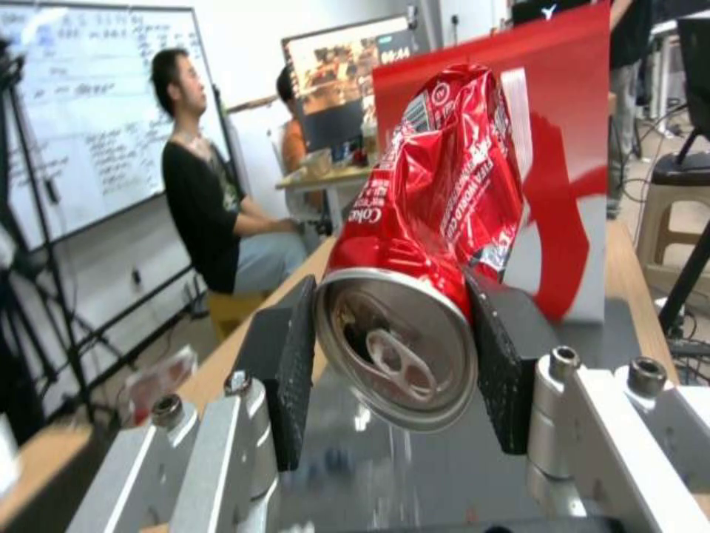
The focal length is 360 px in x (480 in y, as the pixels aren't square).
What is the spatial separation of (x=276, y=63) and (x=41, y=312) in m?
2.476

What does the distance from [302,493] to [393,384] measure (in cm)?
29.1

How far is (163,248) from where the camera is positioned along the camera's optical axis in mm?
2619

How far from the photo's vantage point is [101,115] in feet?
6.746

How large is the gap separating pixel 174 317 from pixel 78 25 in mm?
1496

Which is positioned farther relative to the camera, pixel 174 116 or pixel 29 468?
pixel 174 116

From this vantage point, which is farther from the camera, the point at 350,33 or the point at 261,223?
the point at 261,223

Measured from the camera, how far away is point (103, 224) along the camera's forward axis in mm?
2244

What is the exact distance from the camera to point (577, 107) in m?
0.393

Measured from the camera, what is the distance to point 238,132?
3.025m

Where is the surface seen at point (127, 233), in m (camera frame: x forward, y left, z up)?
(2.378, 1.506, 0.184)

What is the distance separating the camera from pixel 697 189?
1463 mm

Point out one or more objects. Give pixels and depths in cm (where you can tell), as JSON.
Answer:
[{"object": "can", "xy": [425, 244]}, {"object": "takeout bag", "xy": [569, 149], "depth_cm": 41.0}]

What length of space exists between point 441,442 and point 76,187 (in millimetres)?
2307

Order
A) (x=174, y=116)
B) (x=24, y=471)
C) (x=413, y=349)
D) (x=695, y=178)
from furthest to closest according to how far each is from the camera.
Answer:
(x=174, y=116) > (x=695, y=178) > (x=24, y=471) > (x=413, y=349)

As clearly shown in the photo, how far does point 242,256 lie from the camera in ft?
5.895

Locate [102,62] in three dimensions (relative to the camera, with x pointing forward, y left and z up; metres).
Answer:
(2.052, 1.450, 0.899)

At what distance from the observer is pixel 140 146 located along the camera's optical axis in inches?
89.10
